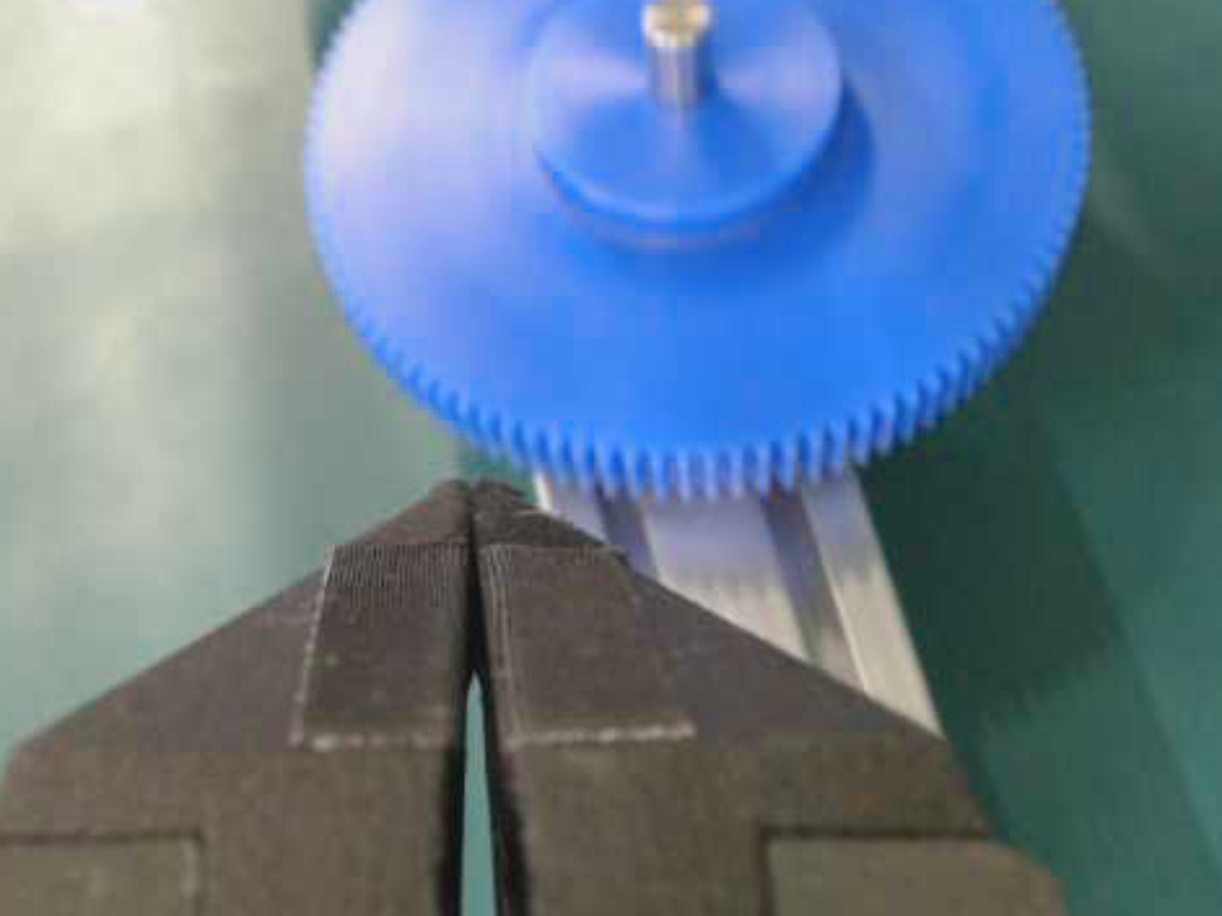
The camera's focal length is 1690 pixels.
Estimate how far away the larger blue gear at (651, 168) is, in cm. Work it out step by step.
Real size ≈ 14.4 cm
Edges: (307, 168), (1085, 168)
Apparent size = 1085 − 307 = 778 px
Distance = focal length × real size ÷ apparent size = 1690 × 14.4 ÷ 778 = 31.3 cm
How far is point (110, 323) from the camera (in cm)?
39.2
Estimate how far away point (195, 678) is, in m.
0.105
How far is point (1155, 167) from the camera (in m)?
0.366
